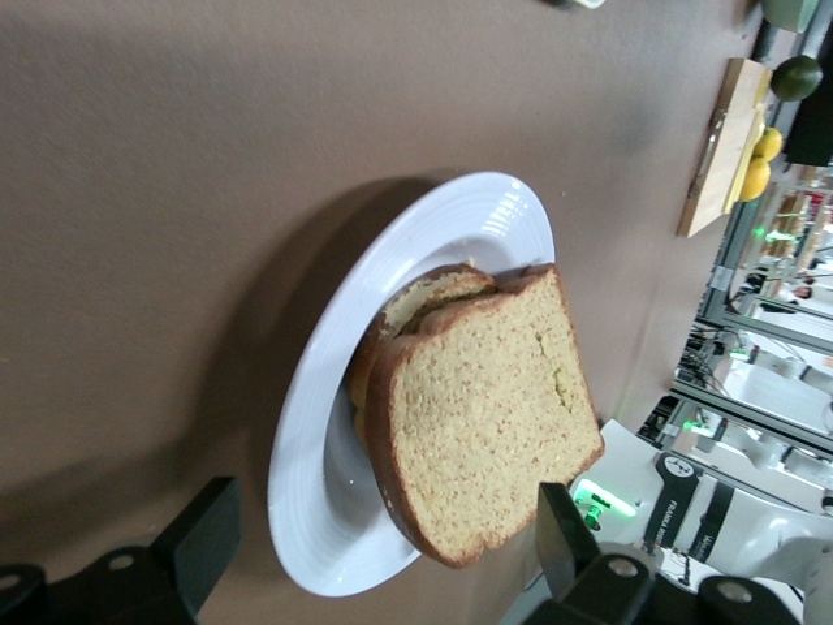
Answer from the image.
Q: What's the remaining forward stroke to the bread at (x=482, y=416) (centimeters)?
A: 7.0 cm
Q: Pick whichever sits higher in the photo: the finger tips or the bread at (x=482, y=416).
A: the bread at (x=482, y=416)
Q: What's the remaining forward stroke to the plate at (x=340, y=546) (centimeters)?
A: 6.2 cm
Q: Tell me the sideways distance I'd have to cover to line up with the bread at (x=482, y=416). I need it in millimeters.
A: 39 mm to the right
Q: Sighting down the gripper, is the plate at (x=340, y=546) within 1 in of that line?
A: no
